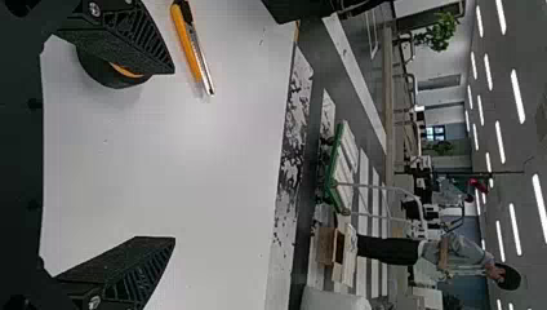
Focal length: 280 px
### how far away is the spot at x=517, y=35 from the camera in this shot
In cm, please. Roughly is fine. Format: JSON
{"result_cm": 569}

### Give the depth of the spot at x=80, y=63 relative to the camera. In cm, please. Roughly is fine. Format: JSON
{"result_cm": 29}

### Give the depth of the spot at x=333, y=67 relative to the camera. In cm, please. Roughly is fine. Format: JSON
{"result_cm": 363}

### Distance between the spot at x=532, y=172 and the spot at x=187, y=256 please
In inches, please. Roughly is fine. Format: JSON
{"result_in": 283}

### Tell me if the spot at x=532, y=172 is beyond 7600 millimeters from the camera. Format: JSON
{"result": false}

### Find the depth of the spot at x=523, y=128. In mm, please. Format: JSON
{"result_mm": 5774}

